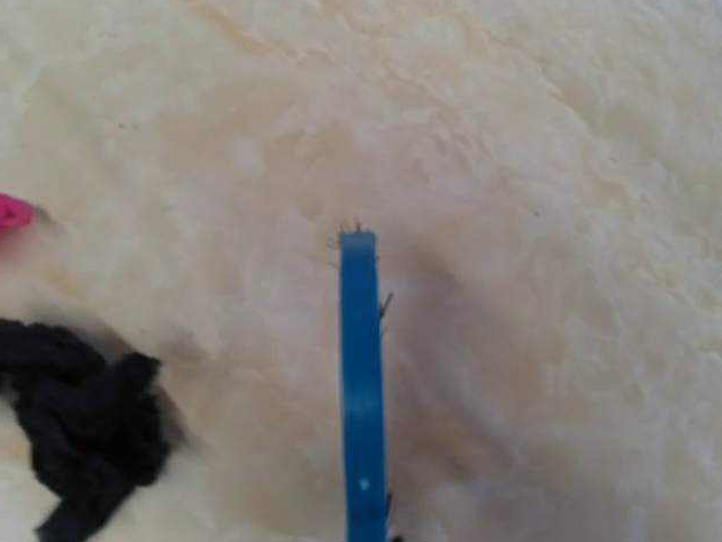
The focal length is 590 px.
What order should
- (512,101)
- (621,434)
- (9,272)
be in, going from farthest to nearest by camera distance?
(512,101)
(621,434)
(9,272)

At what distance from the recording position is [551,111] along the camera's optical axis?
0.285 meters

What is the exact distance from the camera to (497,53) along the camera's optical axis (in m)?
0.286

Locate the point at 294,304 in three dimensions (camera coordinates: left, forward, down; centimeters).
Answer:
(2.4, 21.5, 1.2)

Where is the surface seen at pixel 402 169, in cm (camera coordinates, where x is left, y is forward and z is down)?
(-1.8, 24.7, -4.3)

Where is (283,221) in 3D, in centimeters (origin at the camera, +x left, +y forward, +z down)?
(3.0, 22.3, -1.9)

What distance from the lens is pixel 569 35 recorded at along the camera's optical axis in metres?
0.310

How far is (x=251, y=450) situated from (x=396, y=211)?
110 mm

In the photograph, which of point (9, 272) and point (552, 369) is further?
point (552, 369)

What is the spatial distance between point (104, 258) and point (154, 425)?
6.3 cm

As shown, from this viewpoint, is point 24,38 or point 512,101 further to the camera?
point 512,101

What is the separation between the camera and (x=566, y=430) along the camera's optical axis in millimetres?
233

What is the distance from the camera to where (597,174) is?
282 millimetres

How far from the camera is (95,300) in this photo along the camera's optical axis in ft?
0.632

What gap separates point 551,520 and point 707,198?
8.13 inches

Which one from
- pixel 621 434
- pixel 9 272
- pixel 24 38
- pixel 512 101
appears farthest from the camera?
pixel 512 101

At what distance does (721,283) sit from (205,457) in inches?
10.79

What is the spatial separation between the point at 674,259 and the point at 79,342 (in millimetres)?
275

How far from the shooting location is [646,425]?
0.247 meters

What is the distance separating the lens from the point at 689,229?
0.962 feet

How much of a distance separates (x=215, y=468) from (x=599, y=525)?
159 millimetres

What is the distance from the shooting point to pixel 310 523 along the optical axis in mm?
193

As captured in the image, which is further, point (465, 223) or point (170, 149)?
point (465, 223)
